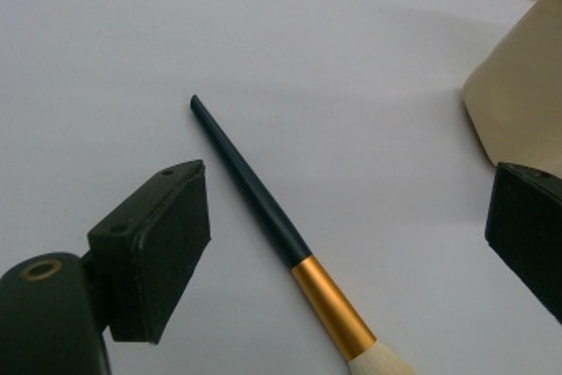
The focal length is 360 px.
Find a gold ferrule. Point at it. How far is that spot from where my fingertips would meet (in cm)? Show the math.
Where the fingertips would meet: pixel (342, 201), depth ≈ 11.4 cm
Gold ferrule: pixel (349, 331), depth ≈ 15.3 cm
Ahead = object depth − fingertip depth = 15.3 − 11.4 = 3.9 cm
Right of the fingertips ≈ 0.6 cm
Down from the fingertips ≈ 5.8 cm
Straight-line distance = √(ahead² + right² + down²) = √(3.9² + 0.6² + 5.8²) = 7.0 cm
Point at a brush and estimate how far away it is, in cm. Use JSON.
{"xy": [372, 359], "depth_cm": 14.8}
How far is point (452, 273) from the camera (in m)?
0.193
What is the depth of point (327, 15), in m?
0.265
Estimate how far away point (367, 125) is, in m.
0.225
